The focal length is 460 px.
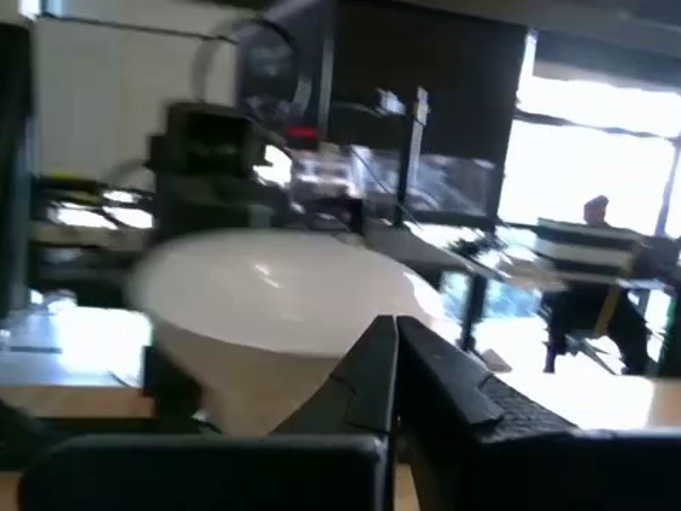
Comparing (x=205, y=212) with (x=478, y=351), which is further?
(x=478, y=351)

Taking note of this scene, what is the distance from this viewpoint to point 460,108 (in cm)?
318.4

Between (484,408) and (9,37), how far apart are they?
3.13 m

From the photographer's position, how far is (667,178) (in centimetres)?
338.9

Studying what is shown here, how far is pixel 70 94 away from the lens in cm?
247.6

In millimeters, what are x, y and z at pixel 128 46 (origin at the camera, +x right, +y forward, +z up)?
(-1128, 2464, 1114)

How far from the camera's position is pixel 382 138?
3072 mm

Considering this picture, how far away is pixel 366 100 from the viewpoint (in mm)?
1130

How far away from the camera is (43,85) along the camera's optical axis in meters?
2.47

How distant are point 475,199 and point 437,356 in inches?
134.69

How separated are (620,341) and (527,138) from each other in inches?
63.54

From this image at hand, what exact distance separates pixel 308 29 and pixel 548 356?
7.912 ft

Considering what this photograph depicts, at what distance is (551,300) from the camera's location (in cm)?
251.6

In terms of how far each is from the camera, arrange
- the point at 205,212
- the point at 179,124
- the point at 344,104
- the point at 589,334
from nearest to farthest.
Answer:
the point at 205,212 < the point at 179,124 < the point at 344,104 < the point at 589,334

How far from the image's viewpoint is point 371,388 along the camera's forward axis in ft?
0.23

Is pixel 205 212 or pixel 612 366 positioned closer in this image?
pixel 205 212

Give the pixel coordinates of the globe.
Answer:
(277, 290)

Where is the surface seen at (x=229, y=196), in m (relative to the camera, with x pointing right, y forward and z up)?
(-0.056, 0.235, 0.030)
